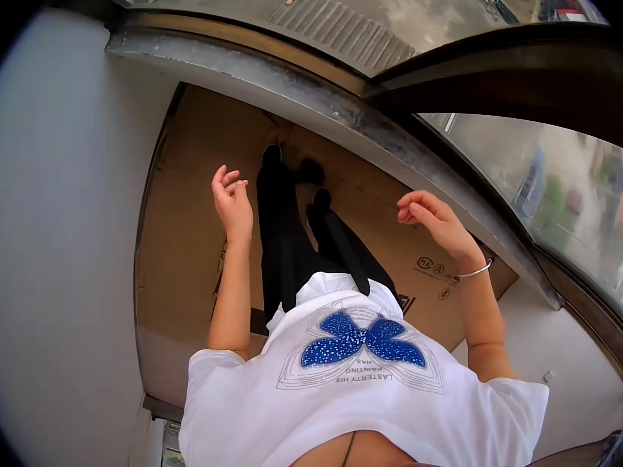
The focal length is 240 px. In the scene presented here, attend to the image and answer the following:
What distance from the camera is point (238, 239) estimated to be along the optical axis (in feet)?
1.246

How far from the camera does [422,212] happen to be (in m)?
0.335

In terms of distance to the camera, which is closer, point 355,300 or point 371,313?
point 371,313

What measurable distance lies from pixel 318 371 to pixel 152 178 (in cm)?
133.6

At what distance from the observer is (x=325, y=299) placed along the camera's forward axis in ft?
1.356

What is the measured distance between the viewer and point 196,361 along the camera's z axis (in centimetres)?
28.2

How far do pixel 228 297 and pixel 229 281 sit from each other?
26 mm

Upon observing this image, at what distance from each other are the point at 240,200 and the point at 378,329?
0.968 ft

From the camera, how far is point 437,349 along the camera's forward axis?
0.813 feet

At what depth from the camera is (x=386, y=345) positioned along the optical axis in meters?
0.256

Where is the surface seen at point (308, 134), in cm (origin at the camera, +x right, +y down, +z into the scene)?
(-1.9, -49.5, 112.6)

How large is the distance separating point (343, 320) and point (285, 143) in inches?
40.32

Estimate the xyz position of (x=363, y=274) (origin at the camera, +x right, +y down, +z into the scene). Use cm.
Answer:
(10.5, 8.4, 47.8)

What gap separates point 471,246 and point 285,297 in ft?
1.167

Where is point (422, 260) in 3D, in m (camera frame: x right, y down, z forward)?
(0.788, 0.183, 1.578)

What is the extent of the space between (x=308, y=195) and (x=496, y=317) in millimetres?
1096

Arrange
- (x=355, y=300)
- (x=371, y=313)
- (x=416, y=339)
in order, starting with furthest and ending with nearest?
(x=355, y=300)
(x=371, y=313)
(x=416, y=339)

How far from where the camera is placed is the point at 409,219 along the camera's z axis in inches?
15.66

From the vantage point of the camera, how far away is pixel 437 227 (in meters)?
0.324

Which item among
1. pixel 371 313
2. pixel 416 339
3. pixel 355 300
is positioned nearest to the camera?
pixel 416 339

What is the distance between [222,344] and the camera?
33.1 cm

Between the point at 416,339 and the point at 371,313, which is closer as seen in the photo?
the point at 416,339
